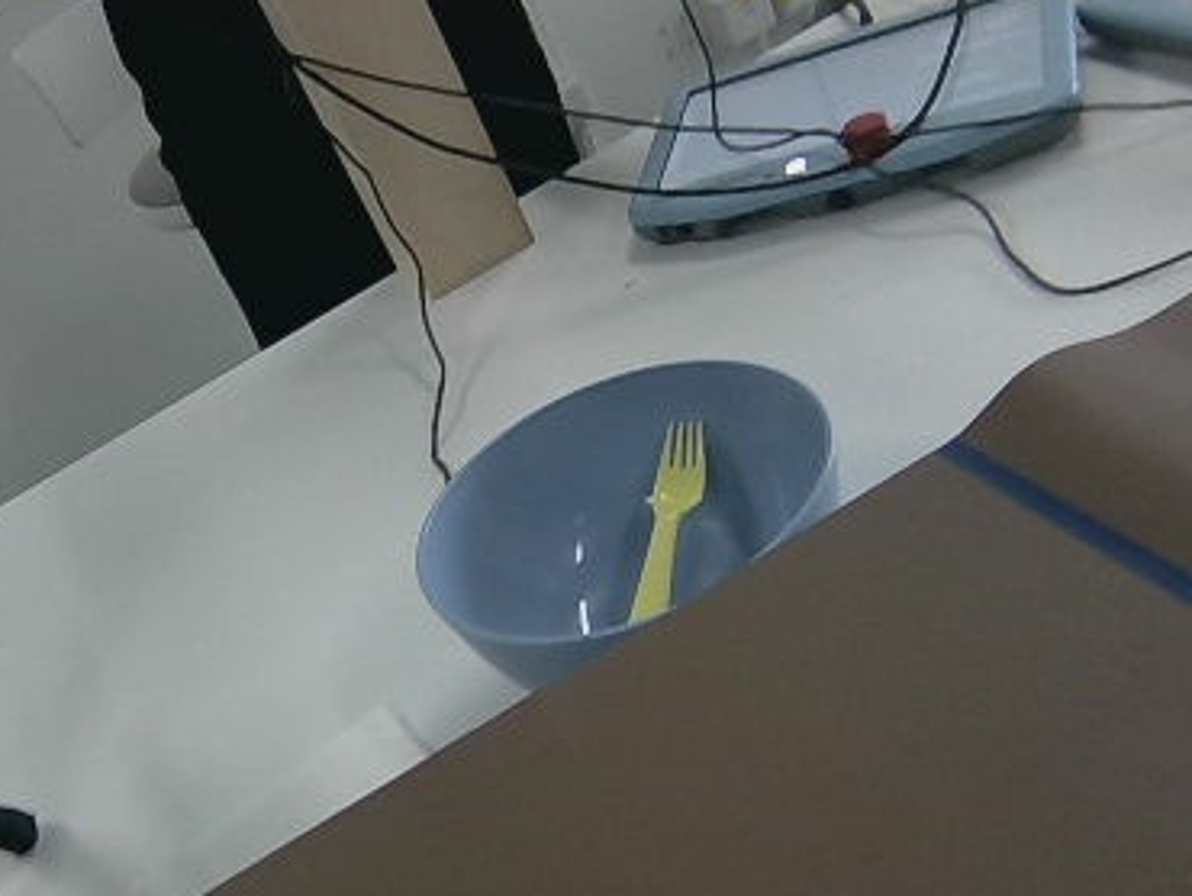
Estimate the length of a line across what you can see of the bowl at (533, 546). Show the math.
True size ~ 19.1 cm
Edges: (438, 610), (808, 388)
Size in pixels = sqrt((808 - 438)**2 + (610 - 388)**2) = 431 px
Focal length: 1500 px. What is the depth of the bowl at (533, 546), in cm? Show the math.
Distance from the camera = focal length * true size / size in pixels = 1500 * 19.1 / 431 = 66.5 cm
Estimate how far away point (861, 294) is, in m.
0.883
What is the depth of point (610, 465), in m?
0.744
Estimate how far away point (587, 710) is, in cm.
55.5
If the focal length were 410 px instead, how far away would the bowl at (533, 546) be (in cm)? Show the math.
Distance from the camera = focal length * true size / size in pixels = 410 * 19.1 / 431 = 18.2 cm
